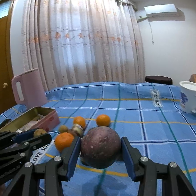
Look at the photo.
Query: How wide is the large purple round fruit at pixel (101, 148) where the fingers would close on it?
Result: 43 millimeters
